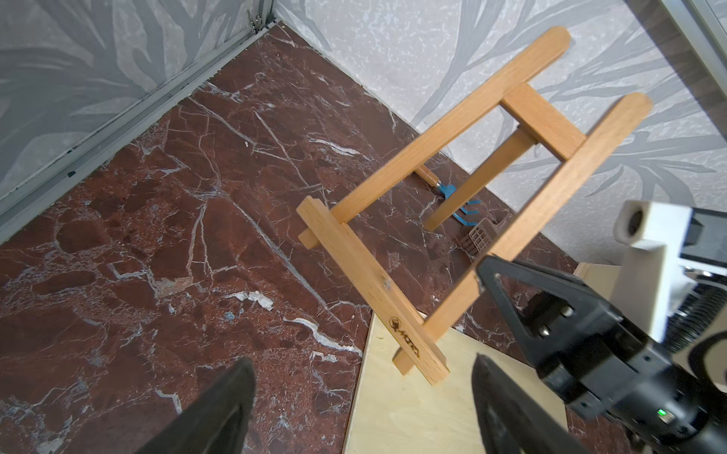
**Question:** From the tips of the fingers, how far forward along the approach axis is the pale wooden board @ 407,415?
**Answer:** 13.6 cm.

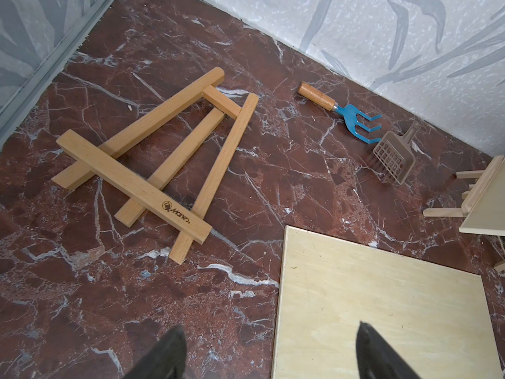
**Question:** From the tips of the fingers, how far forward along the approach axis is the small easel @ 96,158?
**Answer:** 19.4 cm.

